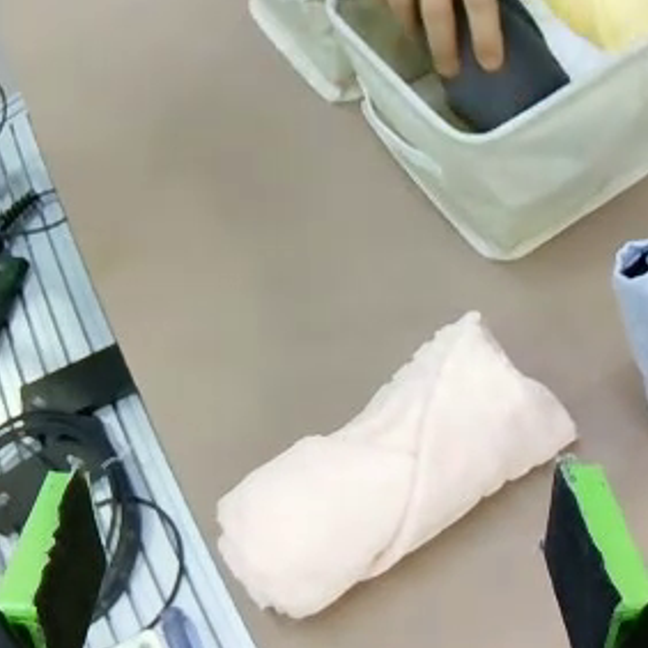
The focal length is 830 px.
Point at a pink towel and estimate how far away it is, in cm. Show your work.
Location: (460, 426)
Endpoints: (244, 584), (521, 375)
Apparent span = sqrt((521 - 244)^2 + (584 - 375)^2) = 347 px
Actual span: about 20.8 cm
Distance = focal length * actual span / apparent span = 830 * 20.8 / 347 = 49.8 cm
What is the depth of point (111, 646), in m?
0.672
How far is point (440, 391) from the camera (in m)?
0.481
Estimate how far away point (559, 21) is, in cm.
58.2
